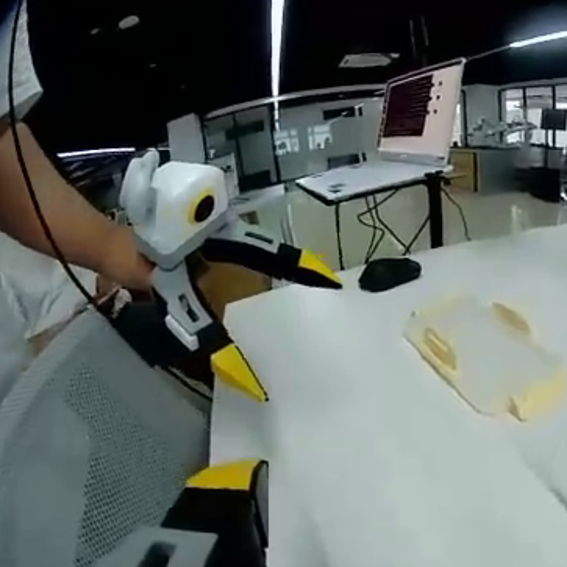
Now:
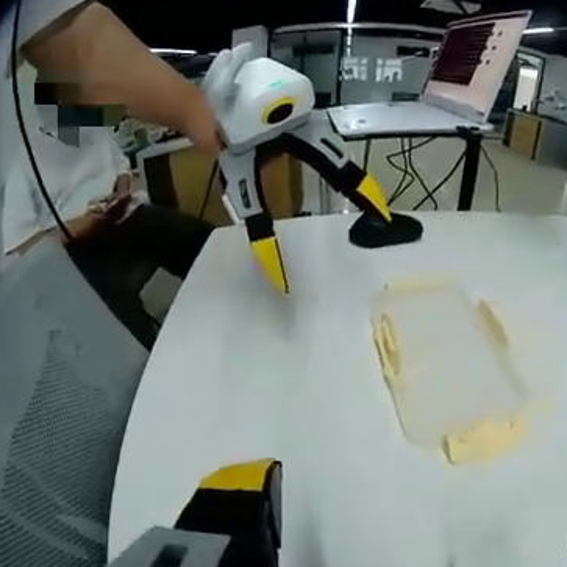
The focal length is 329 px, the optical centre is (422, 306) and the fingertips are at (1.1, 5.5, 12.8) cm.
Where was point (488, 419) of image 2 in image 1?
[533, 385]
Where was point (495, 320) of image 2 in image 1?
[513, 315]
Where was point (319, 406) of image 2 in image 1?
[397, 411]
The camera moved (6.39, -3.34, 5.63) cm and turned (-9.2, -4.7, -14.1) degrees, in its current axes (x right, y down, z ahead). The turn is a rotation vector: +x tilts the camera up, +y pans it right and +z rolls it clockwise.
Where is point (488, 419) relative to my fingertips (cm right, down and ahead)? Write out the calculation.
Match in image 1: (533, 385)
Lens distortion: small
Without the rotation = (533, 385) rotated by (9.2, 4.7, 14.1) degrees = (543, 360)
Shift in y = 360 - 419 = -59 px
Pixels from centre = 360 - 306 = 54 px
Depth = (focal length * move down - pixels from centre * move ahead) / shift = (329 * (-3.34) - 54 * 5.63) / (-59) = (-1098.86 - 304.02) / (-59) = -1402.88 / (-59) = 23.8 cm
Right of the camera ~ 5.0 cm
Down from the camera ~ 8.6 cm
Offset = (right, down, depth) - fingertips = (5.0, 8.6, 23.8) - (1.1, 5.5, 12.8) = (3.9, 3.1, 11.0) cm
Would the fingertips close on that exact spot? no
